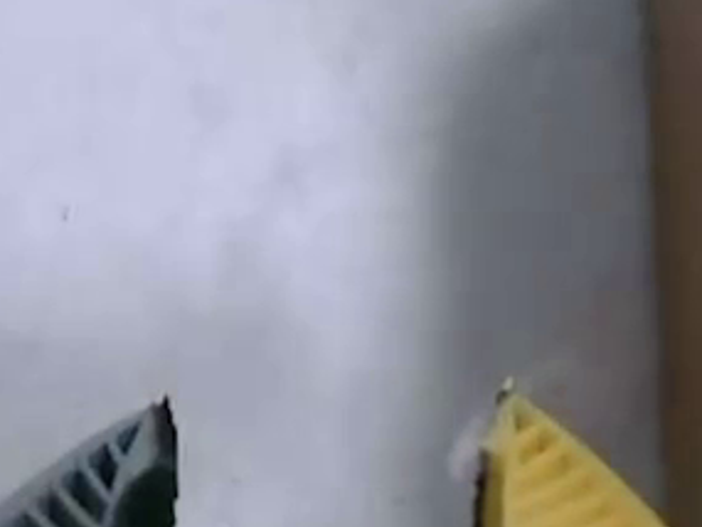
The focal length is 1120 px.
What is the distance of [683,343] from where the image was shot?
0.16 m

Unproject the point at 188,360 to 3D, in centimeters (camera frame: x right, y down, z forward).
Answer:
(-2.4, 1.4, 16.4)

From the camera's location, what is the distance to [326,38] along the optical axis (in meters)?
0.17

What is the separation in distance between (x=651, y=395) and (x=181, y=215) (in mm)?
75

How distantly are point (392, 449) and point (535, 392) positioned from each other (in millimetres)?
23

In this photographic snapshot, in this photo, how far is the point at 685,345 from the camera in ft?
0.52

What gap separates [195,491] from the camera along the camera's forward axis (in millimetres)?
164

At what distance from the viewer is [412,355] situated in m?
0.17

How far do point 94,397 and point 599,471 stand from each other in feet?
0.25

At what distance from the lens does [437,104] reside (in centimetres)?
17.0

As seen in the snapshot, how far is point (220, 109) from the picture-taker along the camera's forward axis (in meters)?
0.17

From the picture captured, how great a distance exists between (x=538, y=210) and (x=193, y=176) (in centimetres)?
5.2

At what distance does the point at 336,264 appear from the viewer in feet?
0.55

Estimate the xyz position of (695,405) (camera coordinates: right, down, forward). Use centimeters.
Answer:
(4.6, 1.9, 15.6)

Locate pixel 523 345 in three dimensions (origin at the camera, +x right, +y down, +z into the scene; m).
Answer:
(0.025, 0.012, 0.171)

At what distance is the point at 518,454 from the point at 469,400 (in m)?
0.04

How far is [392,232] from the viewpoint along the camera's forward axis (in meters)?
0.17
